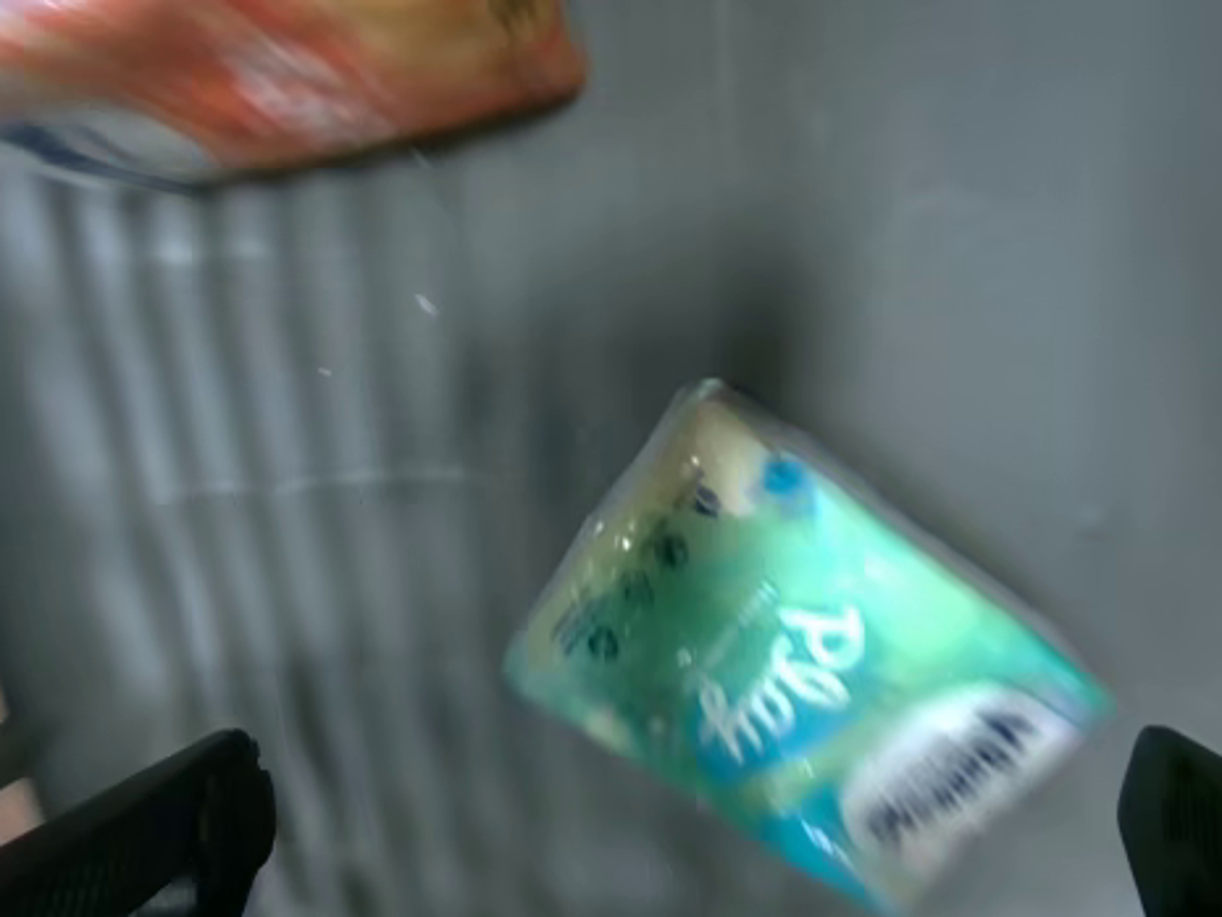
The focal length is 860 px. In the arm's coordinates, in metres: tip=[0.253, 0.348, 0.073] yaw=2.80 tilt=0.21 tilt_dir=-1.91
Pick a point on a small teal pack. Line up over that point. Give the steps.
Small teal pack: pixel (768, 642)
Where the gripper would land: (693, 598)
Error right in the picture ≈ 0.011 m
Error up in the picture ≈ 0.002 m
Picture right, in the arm's axes = (cos(yaw), sin(yaw)) = (cos(2.80), sin(2.80)) = (-0.942, 0.335)
Picture up, in the arm's axes = (-sin(yaw), cos(yaw)) = (-0.335, -0.942)
Move = error right × picture right + error up × picture up = 0.011 × (-0.942, 0.335) + 0.002 × (-0.335, -0.942) = (-0.011, 0.002) m
Goal = tip + move = (0.253, 0.348) + (-0.011, 0.002) = (0.242, 0.350) m
Distance to move = √((-0.011)² + 0.002²) = 0.011 m
Lined up before moving (within 0.02 m)? 0.011 < 0.02, so yes
